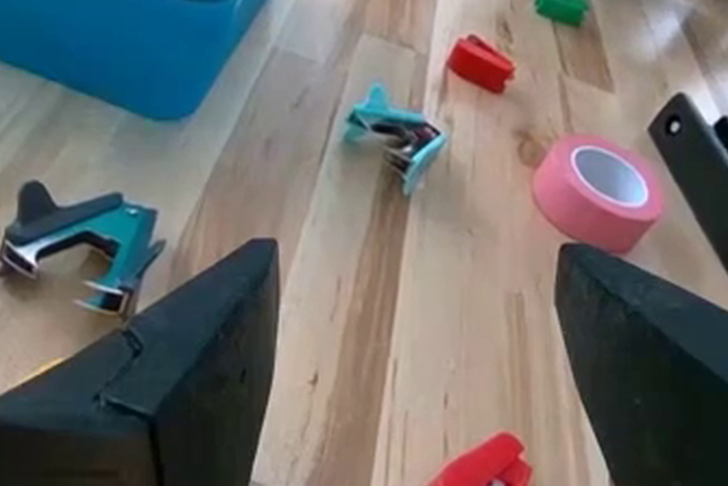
[request] Determine how far the end effector tips are from the pink tape located at [600, 190]. (in centimetres)
[reply] My estimate: 27.4 cm.
[request] In this wrist-cam shot, is the dark staple remover located at [81, 238] on the left or the right side of the fingers?
[reply] Left, as far as I can tell.
[request] Tell me whether the jaws would still fall short of the dark staple remover located at [81, 238] once pushed 23 cm along their axis.
[reply] nope
